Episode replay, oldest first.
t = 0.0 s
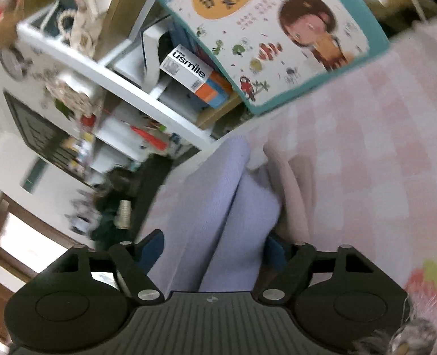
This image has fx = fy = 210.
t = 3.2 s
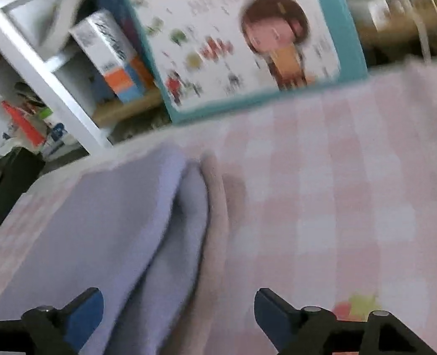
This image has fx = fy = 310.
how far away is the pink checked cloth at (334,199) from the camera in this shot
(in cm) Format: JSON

{"estimate_cm": 20.6}

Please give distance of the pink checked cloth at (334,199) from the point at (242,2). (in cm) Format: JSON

{"estimate_cm": 22.9}

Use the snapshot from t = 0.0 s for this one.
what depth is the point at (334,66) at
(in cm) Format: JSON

{"estimate_cm": 20.9}

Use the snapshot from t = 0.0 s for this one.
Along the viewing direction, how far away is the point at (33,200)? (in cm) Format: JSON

{"estimate_cm": 177.4}

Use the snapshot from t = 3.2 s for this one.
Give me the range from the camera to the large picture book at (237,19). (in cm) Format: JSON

{"estimate_cm": 31.2}

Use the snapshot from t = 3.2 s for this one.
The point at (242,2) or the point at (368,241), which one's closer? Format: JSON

{"estimate": "point at (368,241)"}

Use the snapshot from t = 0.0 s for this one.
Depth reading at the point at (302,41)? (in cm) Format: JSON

{"estimate_cm": 21.4}

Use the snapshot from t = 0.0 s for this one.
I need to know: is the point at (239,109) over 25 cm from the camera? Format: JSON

{"estimate": true}

